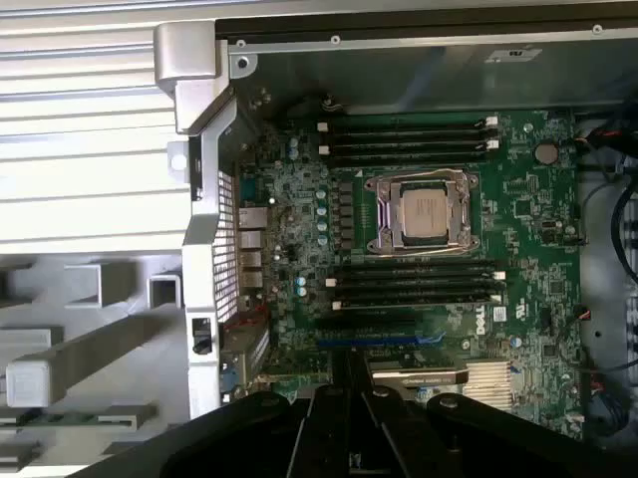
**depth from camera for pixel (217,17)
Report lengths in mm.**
371 mm

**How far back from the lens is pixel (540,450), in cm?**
7.4 cm

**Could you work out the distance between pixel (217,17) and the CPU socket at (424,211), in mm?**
268 mm

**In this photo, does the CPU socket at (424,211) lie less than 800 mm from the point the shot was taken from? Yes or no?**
yes

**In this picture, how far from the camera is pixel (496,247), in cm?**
35.3 cm

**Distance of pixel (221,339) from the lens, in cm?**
21.8 cm

